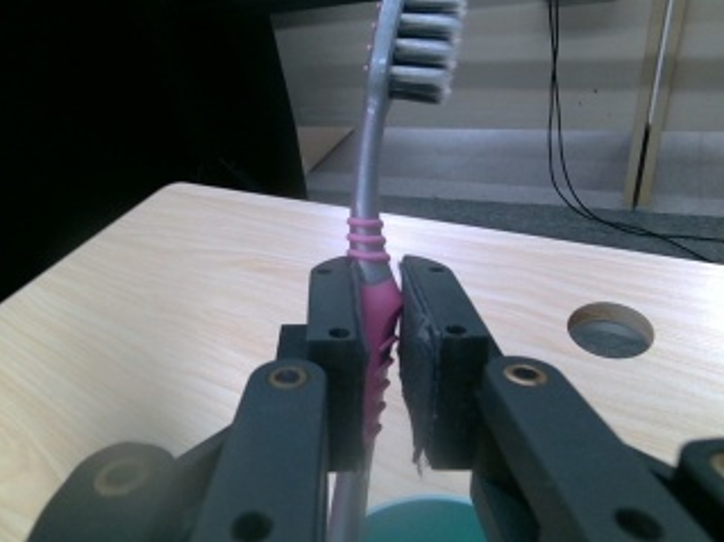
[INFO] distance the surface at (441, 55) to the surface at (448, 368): 5.9 centimetres
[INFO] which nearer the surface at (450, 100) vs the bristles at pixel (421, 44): the bristles at pixel (421, 44)
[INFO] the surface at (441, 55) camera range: 9.5 centimetres
